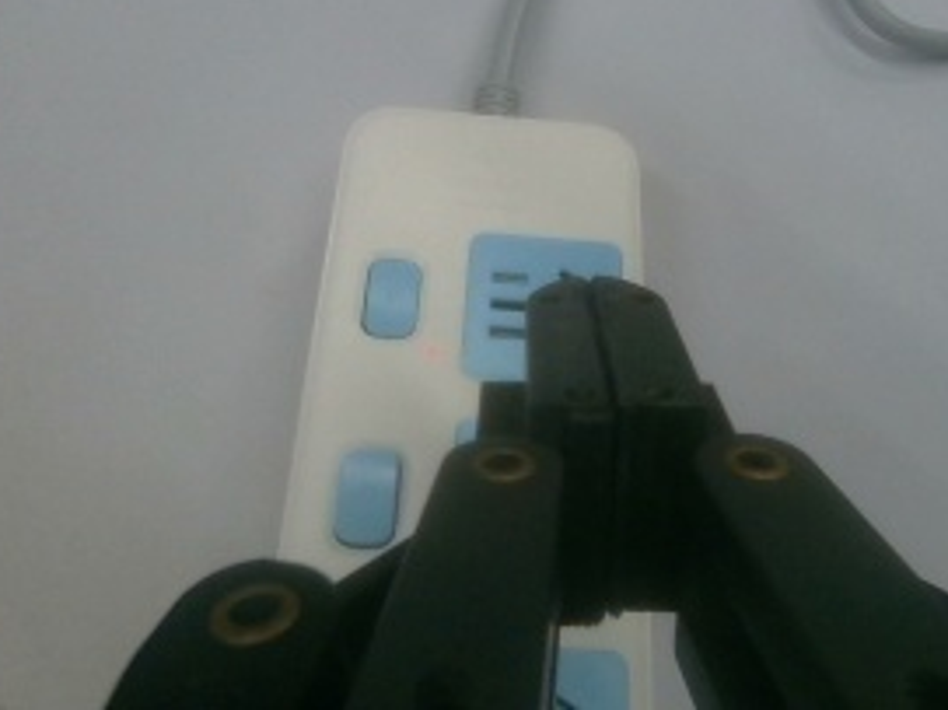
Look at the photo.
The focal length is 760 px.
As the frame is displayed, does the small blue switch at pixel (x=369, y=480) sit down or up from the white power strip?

down

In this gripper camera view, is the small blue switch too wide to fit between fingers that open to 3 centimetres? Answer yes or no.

no

